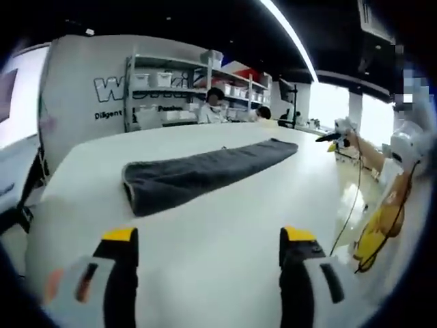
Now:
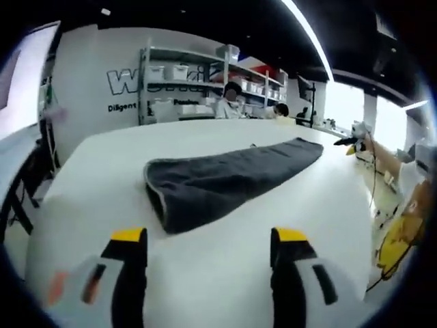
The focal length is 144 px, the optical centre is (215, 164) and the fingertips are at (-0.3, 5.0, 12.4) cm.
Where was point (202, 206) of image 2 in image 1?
[163, 196]
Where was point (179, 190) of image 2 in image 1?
[146, 185]
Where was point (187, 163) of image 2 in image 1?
[158, 165]
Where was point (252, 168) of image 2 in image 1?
[215, 167]
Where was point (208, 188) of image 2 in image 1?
[170, 183]
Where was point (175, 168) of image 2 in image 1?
[148, 169]
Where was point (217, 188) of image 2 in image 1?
[177, 183]
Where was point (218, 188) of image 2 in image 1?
[178, 183]
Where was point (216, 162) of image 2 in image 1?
[183, 163]
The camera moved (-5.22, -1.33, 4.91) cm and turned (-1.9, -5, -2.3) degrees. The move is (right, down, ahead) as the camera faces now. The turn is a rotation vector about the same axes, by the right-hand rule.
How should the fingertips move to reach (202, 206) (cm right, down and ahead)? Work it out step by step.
In image 1: (163, 196)
Lens distortion: too large to triangulate
Depth by eye ≈ 18.3 cm
Right of the camera ≈ -1.8 cm
Down from the camera ≈ 5.4 cm
From the fingertips = (right, down, depth) − fingertips = (-1.8, 5.4, 18.3) − (-0.3, 5.0, 12.4) = (-1.5, 0.4, 5.9) cm
Would closing now pinch that exact spot? no
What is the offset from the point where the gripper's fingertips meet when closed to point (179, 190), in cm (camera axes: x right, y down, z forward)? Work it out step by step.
In image 1: (146, 185)
Lens distortion: too large to triangulate
Depth by eye ≈ 18.8 cm
Right of the camera ≈ -4.9 cm
Down from the camera ≈ 3.5 cm
From the fingertips = (right, down, depth) − fingertips = (-4.9, 3.5, 18.8) − (-0.3, 5.0, 12.4) = (-4.6, -1.5, 6.4) cm
Would closing now pinch that exact spot? no
